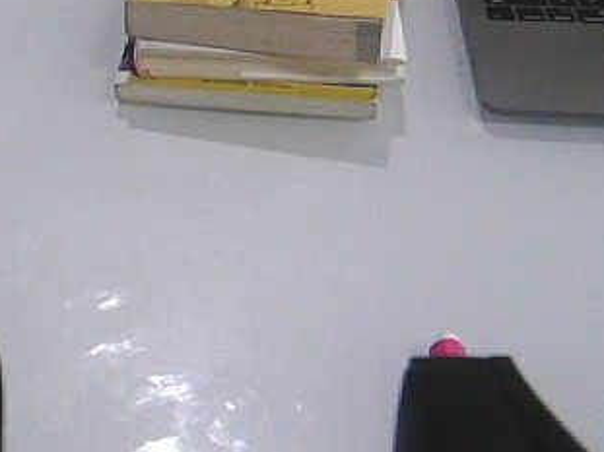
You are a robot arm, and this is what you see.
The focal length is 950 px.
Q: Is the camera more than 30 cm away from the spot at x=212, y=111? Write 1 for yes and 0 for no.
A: 1
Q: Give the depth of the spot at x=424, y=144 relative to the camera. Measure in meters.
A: It's 0.549 m away.
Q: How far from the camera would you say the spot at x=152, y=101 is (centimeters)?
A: It's 55.6 cm away.
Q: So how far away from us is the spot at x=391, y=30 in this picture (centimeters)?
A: Looks like 56.4 cm.
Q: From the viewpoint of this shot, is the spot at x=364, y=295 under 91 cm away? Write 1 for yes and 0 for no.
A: 1
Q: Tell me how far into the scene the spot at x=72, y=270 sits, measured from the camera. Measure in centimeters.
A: I'd estimate 46.4 cm.
